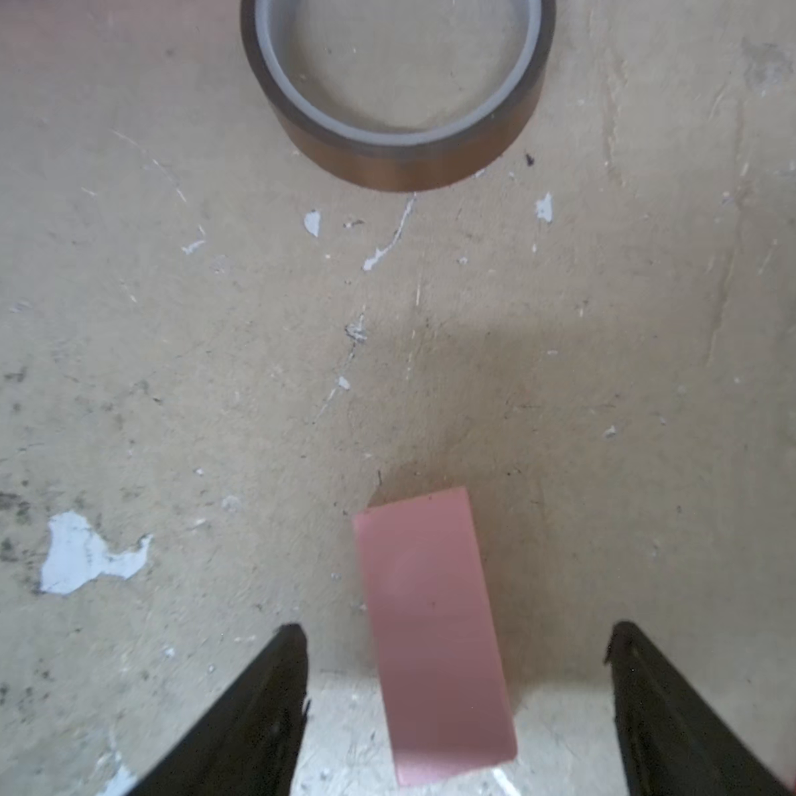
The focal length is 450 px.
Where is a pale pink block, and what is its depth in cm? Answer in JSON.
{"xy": [447, 706], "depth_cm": 10.8}
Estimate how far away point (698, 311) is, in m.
0.134
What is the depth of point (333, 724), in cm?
12.0
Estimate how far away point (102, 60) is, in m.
0.146
